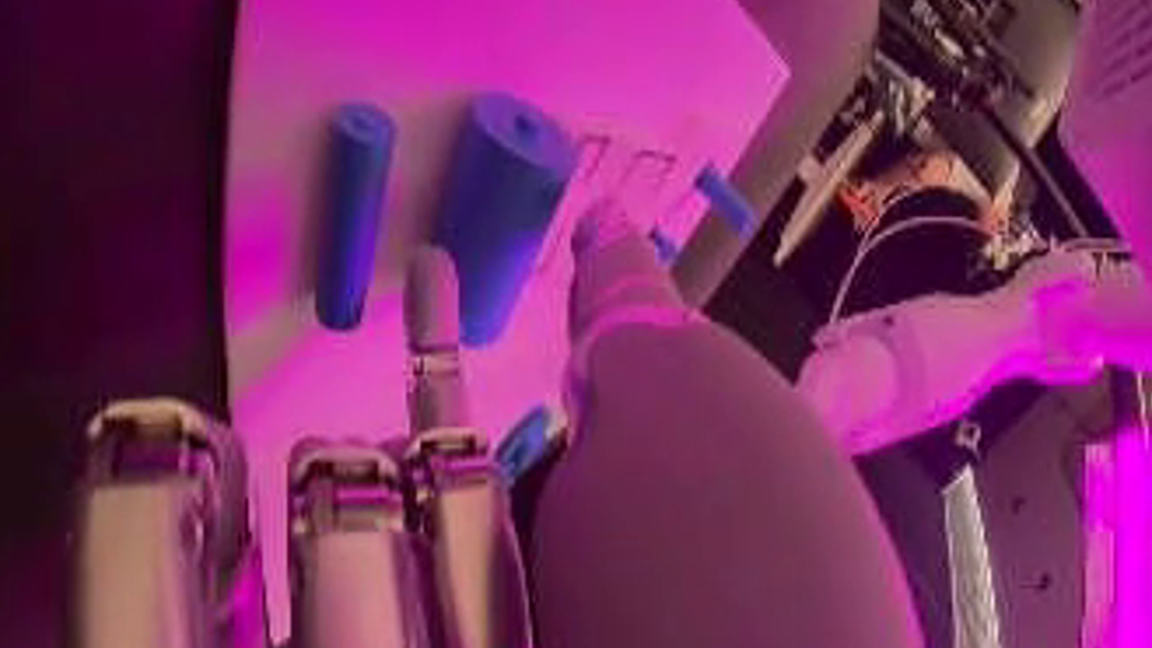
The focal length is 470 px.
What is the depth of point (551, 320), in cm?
28.4
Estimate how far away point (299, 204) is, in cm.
10.9
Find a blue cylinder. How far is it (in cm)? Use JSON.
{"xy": [358, 155], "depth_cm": 9.7}
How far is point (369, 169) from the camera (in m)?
0.100
